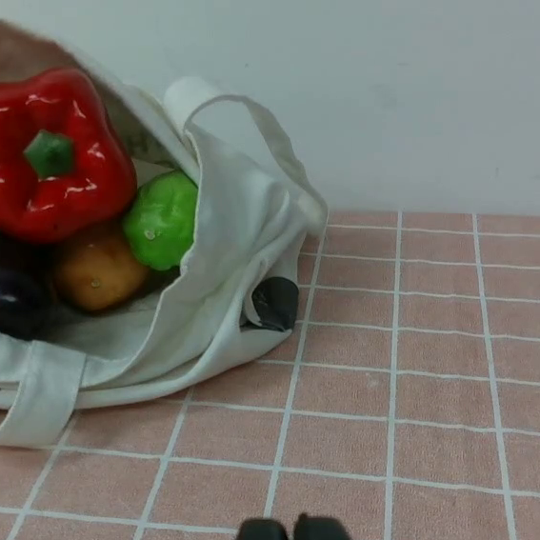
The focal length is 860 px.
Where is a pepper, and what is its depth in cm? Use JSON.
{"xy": [47, 151], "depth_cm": 40.0}
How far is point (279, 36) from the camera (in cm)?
53.6
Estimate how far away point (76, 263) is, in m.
0.440
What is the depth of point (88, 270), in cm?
44.2
